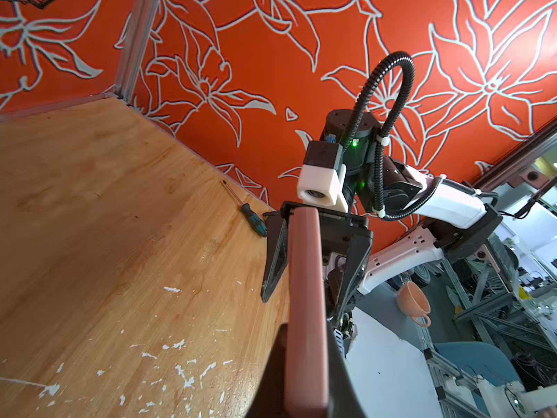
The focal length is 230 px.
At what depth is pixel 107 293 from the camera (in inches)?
15.76

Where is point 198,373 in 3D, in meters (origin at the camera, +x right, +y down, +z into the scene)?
(-0.125, 0.247, 0.399)

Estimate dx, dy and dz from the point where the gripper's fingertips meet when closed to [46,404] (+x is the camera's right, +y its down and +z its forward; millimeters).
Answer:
(-273, 162, 210)

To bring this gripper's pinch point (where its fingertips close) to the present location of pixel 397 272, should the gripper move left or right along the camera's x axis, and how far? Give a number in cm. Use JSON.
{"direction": "right", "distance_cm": 25.7}

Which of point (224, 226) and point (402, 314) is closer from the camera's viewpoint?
point (224, 226)

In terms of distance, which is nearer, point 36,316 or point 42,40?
point 36,316

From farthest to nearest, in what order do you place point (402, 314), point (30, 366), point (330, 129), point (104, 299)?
1. point (402, 314)
2. point (104, 299)
3. point (30, 366)
4. point (330, 129)

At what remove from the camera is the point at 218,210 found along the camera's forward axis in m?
0.647

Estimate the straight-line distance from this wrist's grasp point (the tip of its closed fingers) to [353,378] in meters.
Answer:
0.592

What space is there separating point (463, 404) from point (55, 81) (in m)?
1.358

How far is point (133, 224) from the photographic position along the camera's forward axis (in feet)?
1.619

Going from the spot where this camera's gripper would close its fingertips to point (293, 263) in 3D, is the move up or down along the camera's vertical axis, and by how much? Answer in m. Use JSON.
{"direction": "up", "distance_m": 0.031}

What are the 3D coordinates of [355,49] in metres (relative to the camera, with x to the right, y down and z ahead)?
(0.199, -0.380, 0.572)

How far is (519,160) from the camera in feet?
1.960

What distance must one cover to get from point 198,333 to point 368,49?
0.702 meters

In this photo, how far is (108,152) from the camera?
565mm

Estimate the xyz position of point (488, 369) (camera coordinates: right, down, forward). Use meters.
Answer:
(1.024, 0.731, 1.073)

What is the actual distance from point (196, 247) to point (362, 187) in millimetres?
385

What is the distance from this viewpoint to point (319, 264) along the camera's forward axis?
79 millimetres

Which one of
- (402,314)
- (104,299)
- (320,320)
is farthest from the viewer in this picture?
(402,314)

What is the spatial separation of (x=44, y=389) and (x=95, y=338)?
61 millimetres

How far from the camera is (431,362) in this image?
0.754m

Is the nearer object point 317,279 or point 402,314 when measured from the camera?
point 317,279

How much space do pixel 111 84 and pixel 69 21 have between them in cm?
20.7

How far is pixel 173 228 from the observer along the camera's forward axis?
0.538m

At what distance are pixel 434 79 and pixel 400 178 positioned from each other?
436 mm

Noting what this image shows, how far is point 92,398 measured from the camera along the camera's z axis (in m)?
0.326
